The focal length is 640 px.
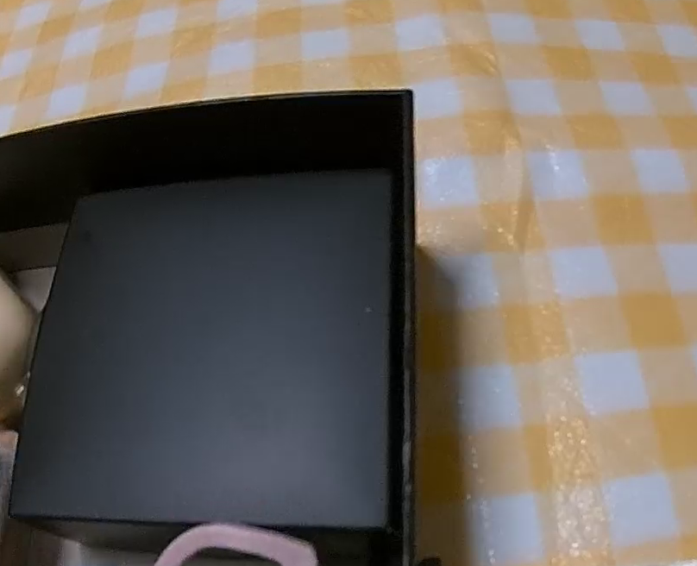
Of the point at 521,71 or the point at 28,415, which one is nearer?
the point at 28,415

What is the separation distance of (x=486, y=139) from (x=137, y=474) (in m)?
0.167

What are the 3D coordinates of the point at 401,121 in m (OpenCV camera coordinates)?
(0.012, -0.039, 0.153)

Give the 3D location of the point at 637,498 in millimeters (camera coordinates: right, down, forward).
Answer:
(81, 58, 161)

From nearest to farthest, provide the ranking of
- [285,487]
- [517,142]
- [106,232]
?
[285,487] < [106,232] < [517,142]

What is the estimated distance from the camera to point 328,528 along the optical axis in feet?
0.378

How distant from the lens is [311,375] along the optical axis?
13.7cm

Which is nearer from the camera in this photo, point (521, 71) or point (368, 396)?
point (368, 396)

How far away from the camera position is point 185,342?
15.0 cm

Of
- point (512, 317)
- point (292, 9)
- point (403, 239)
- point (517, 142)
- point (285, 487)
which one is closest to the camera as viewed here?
point (285, 487)

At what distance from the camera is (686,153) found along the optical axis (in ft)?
0.742

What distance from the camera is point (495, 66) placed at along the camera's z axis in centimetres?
25.3

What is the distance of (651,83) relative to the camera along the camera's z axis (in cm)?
24.6

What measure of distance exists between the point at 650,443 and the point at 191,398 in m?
0.128

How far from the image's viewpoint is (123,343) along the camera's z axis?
0.153m

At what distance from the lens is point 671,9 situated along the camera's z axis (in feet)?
0.897

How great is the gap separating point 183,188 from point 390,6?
0.161 metres

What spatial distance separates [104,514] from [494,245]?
0.142 metres

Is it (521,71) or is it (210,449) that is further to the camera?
(521,71)

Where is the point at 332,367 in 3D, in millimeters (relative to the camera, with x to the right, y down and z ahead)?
(-3, 18, 137)

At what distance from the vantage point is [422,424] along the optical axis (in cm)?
17.8

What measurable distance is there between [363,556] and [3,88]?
0.287m

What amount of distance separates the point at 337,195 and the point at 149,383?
63mm
